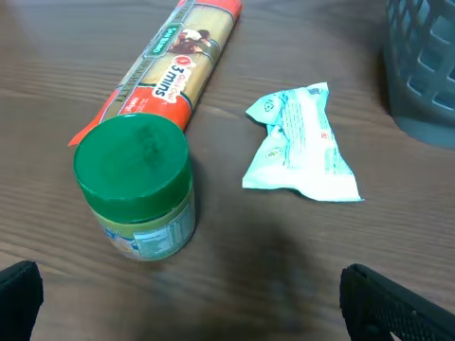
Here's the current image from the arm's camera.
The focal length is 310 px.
From the camera's view, which side of the green-lidded jar should I push, left or right, to slide it toward the light blue packet at pixel (298, 164)?
Answer: Left.
Split the photo with one vertical cut so the light blue packet at pixel (298, 164) and the green-lidded jar land in different parts: is the green-lidded jar in the right or left part?
Answer: Left.
